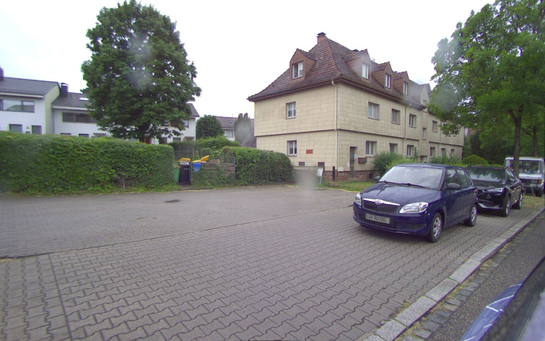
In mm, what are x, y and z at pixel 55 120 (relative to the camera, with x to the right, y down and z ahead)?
(-27667, -5860, 36583)

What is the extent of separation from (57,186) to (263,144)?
14663 mm

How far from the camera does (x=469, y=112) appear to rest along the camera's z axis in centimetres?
1270

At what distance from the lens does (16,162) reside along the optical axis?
934 cm

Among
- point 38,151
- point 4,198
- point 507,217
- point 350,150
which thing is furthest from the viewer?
point 350,150

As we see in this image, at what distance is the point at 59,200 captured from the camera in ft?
28.9

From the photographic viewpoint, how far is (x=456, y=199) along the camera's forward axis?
5.81 metres

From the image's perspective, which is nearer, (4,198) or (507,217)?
(507,217)

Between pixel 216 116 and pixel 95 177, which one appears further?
pixel 216 116

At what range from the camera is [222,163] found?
48.5ft

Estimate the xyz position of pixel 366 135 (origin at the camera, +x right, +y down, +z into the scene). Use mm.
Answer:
(6788, -2158, 19623)

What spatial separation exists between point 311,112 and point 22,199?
15205mm

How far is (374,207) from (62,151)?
425 inches

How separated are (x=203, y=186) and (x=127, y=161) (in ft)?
11.7

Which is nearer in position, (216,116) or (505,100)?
(505,100)

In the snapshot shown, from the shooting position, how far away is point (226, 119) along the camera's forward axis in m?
60.5

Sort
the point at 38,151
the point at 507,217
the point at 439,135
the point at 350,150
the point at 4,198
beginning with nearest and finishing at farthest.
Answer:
the point at 507,217
the point at 4,198
the point at 38,151
the point at 350,150
the point at 439,135

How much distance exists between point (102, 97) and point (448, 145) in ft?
121

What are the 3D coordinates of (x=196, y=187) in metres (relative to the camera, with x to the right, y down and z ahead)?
(-3.37, 0.91, 13.22)

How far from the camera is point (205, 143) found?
28105mm

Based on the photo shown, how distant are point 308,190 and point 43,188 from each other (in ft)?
35.1

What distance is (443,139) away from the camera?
99.8ft

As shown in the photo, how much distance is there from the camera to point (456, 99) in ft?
43.5
